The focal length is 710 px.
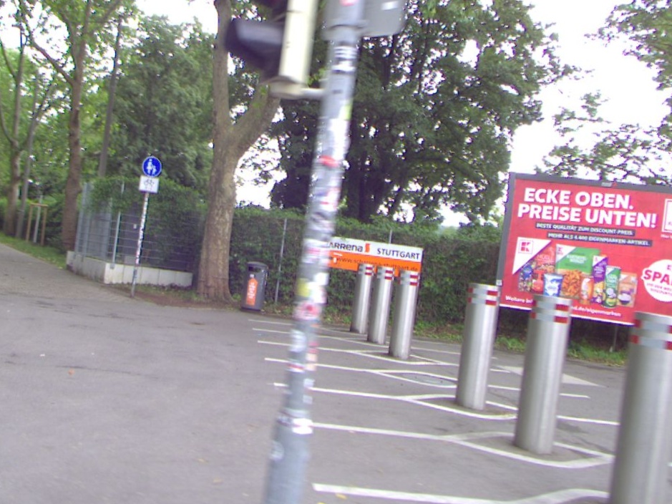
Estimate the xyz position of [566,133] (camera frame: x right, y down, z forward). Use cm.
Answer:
(1164, -588, 3827)

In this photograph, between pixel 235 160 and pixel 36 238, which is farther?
pixel 36 238

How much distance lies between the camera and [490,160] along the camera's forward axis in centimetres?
2836

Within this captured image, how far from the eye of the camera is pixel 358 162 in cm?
2823

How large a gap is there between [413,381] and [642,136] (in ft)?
94.7

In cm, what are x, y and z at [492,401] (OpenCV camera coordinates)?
(172, 161, 826)

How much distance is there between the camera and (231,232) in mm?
16358

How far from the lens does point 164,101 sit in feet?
158

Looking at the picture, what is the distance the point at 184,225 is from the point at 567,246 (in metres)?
9.55

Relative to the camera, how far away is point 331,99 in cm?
307

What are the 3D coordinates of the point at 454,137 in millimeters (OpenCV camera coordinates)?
(4465, -4245, 28109)

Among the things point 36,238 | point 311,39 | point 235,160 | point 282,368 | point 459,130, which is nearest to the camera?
point 311,39

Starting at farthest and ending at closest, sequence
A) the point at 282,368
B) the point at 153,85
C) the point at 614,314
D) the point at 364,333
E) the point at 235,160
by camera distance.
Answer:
the point at 153,85
the point at 235,160
the point at 614,314
the point at 364,333
the point at 282,368

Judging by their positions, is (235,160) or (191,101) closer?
(235,160)

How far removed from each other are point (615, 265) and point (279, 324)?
272 inches

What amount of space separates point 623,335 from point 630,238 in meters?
2.32

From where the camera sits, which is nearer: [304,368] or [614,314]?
[304,368]

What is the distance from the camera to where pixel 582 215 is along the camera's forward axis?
15.2 meters

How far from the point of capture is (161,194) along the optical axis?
18.3 meters

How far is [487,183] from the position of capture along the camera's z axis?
1138 inches

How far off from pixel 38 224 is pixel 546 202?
84.5 feet

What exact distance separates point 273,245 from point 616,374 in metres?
7.85

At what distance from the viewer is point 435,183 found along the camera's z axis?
3250 cm
